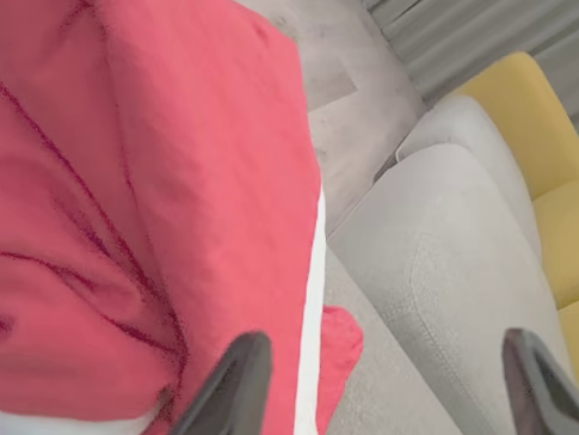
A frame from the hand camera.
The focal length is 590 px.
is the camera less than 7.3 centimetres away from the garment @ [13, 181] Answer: No
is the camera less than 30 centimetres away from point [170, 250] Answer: Yes
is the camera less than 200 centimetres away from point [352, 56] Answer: No
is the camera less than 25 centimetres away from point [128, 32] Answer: Yes
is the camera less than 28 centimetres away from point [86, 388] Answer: Yes
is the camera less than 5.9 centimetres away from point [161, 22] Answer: No
